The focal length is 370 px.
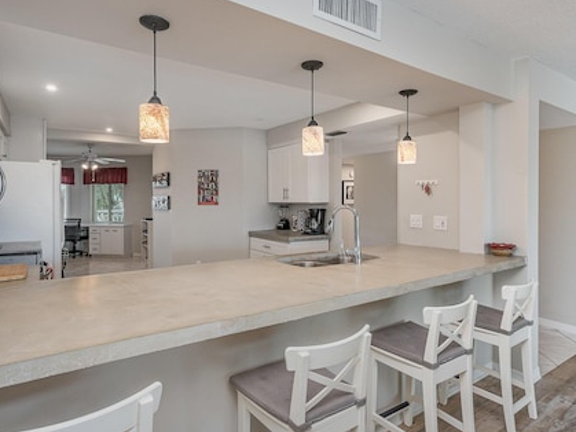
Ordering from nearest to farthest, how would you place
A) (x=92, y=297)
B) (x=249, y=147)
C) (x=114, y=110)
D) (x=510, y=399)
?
1. (x=92, y=297)
2. (x=510, y=399)
3. (x=114, y=110)
4. (x=249, y=147)

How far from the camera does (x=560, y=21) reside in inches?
91.9

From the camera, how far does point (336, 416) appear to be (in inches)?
57.9

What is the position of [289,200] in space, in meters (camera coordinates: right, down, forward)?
(0.00, -0.24, 5.32)

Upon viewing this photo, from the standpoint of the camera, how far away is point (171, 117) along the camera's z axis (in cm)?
487

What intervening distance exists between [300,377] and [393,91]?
6.83 ft

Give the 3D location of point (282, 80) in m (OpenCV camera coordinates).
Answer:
(-0.04, -0.89, 2.41)

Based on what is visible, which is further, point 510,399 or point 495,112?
point 495,112

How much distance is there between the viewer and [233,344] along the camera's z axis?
5.68ft

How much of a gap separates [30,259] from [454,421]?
298 centimetres

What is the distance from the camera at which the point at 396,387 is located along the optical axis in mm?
2547

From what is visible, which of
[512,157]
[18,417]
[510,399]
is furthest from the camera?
[512,157]

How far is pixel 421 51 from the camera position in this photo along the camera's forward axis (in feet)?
7.27

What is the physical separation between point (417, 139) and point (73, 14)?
9.75 feet

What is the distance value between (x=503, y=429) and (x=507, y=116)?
2210mm

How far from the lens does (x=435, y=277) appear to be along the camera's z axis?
84.2 inches

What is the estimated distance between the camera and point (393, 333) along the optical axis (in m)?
2.16

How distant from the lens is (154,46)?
1.79 m

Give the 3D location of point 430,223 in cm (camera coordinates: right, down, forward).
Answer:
(128, 6, 344)

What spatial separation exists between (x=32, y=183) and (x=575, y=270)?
219 inches

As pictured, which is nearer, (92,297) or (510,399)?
(92,297)

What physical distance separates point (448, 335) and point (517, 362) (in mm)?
1683
